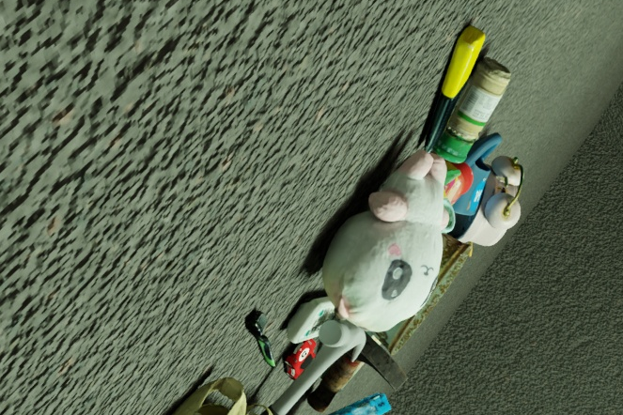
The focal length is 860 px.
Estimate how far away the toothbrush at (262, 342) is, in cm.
81.2
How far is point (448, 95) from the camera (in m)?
0.81
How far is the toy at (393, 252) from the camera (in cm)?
82.0
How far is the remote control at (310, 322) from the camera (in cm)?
91.8
